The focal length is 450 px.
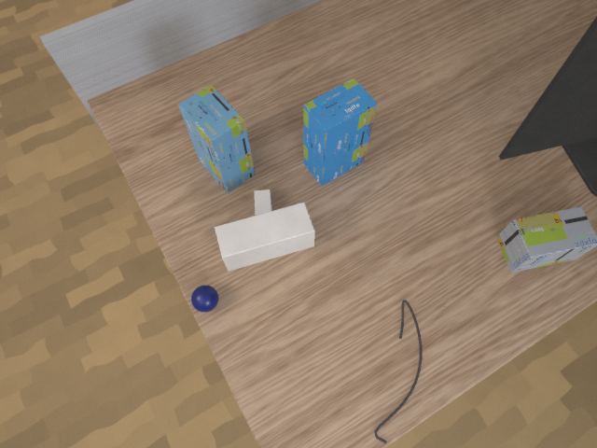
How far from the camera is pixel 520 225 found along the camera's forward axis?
701mm

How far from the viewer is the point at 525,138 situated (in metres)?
0.685

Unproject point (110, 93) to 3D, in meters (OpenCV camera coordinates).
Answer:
(-0.382, -0.265, 0.914)

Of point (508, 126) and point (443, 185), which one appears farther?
point (508, 126)

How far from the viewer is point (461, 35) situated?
974mm

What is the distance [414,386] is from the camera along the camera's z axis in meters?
0.666

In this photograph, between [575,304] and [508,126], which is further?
[508,126]

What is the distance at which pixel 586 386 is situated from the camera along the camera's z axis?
1.357 m

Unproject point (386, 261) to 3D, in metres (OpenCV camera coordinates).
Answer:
(0.148, 0.063, 0.754)

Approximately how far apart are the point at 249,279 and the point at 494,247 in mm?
418

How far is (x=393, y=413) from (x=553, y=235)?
365 mm

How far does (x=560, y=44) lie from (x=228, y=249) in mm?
834

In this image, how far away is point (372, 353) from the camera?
69.0 cm

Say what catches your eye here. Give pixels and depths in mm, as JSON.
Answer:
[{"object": "box", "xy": [337, 131], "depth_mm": 687}, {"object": "ball", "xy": [204, 299], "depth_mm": 687}]

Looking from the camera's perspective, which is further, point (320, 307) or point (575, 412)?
point (575, 412)

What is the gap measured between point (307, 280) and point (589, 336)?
1.161m

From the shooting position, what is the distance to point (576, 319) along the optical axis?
144.3 centimetres

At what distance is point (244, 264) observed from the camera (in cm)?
74.3
